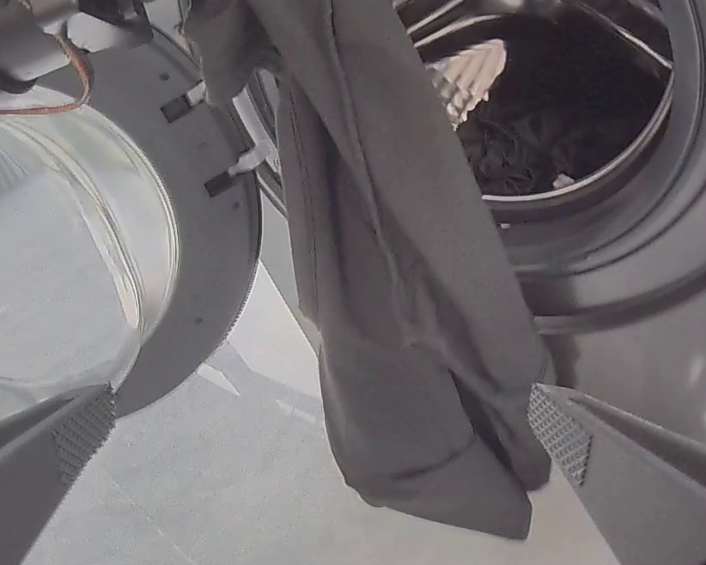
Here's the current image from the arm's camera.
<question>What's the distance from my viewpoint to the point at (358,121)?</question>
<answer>16.6 cm.</answer>
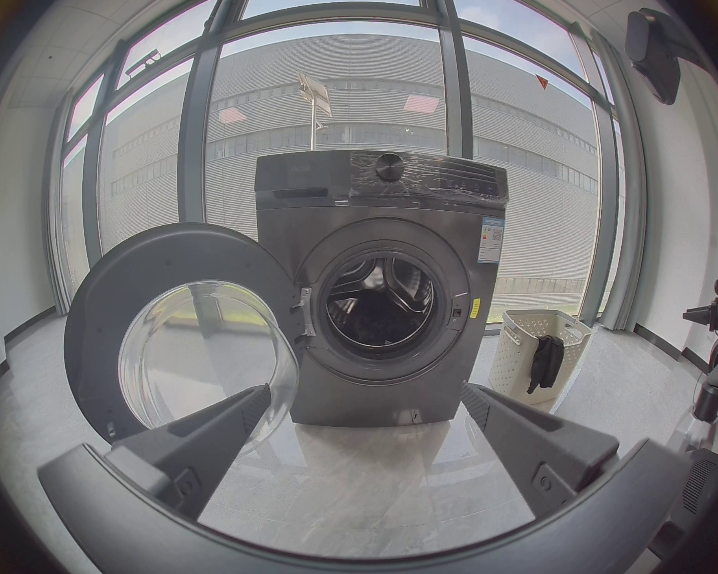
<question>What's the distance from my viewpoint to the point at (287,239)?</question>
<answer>44.0 cm.</answer>
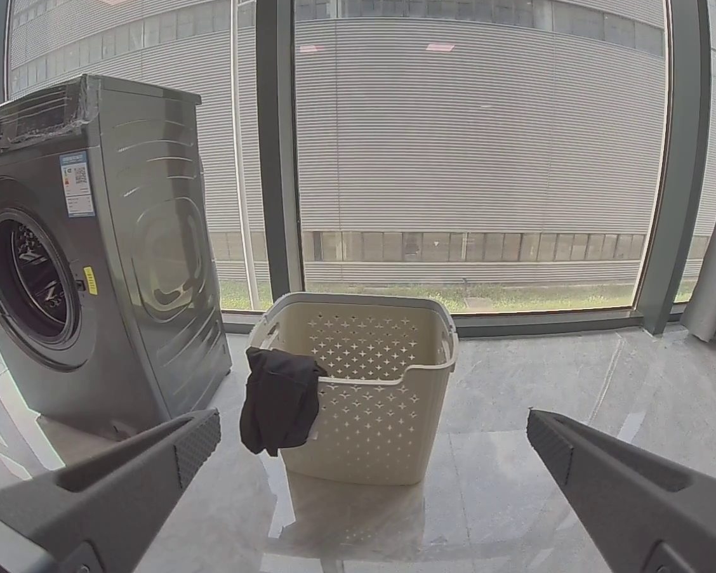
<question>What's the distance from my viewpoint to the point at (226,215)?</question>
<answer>112.1 cm.</answer>
